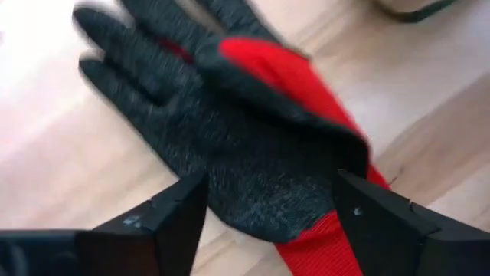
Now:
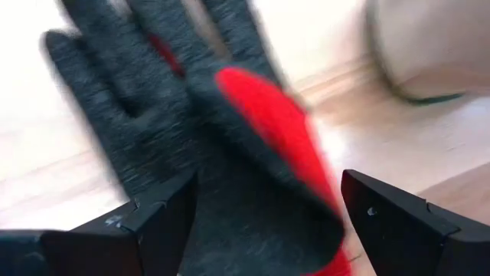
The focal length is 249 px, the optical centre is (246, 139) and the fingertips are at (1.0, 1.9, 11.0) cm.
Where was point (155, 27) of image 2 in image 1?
[159, 27]
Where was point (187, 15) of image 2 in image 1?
[184, 9]
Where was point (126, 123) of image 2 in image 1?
[158, 112]
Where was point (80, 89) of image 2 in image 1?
[114, 96]
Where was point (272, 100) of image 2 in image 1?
[273, 56]
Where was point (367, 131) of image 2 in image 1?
[371, 63]
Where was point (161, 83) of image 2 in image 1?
[176, 73]
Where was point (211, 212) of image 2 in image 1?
[246, 167]
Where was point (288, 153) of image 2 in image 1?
[298, 95]
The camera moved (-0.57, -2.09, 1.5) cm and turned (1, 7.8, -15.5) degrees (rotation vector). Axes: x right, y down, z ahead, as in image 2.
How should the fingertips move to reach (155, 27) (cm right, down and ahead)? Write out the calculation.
In image 1: (159, 27)
Lens distortion: small
Without the rotation = (159, 27) rotated by (-1, -7.8, 15.5) degrees = (155, 2)
Disparity in y = 2 - 27 = -25 px
Pixels from centre = 2 - 139 = -137 px
Depth = (focal length * move down - pixels from centre * move ahead) / disparity = (249 * (-2.09) - (-137) * 1.5) / (-25) = (-520.41 - (-205.5)) / (-25) = -314.91 / (-25) = 12.6 cm
Right of the camera: about -4.7 cm
Down from the camera: about -5.8 cm
Offset = (right, down, depth) - fingertips = (-4.7, -5.8, 12.6) - (1.0, 1.9, 11.0) = (-5.7, -7.7, 1.6) cm
Would closing now pinch that exact spot? no
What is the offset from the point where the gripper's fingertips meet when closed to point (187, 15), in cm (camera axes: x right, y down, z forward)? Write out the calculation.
In image 1: (184, 9)
Lens distortion: small
Without the rotation = (184, 9) rotated by (-1, -7.8, 15.5) degrees = (186, -7)
Disparity in y = -7 - 15 = -22 px
Pixels from centre = -7 - 139 = -146 px
Depth = (focal length * move down - pixels from centre * move ahead) / disparity = (249 * (-2.09) - (-146) * 1.5) / (-22) = (-520.41 - (-219)) / (-22) = -301.41 / (-22) = 13.7 cm
Right of the camera = (x - centre x) * depth / focal length = (187 - 246) * 13.7 / 249 = -3.2 cm
Down from the camera = (y - centre y) * depth / focal length = (15 - 139) * 13.7 / 249 = -6.8 cm
Offset = (right, down, depth) - fingertips = (-3.2, -6.8, 13.7) - (1.0, 1.9, 11.0) = (-4.2, -8.7, 2.7) cm
Would closing now pinch that exact spot? no
